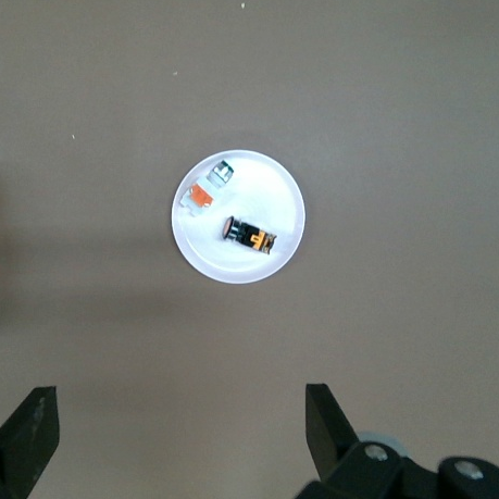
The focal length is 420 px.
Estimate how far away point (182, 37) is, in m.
0.573
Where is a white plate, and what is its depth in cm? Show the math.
Pixel: (239, 200)
Endpoints: (171, 217), (306, 217)
Size in the image = 306 - 171 = 135 px
True size ~ 18.9 cm
Distance from the camera = focal length * true size / size in the image = 420 * 18.9 / 135 = 58.8 cm
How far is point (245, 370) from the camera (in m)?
0.625
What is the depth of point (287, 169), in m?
0.592
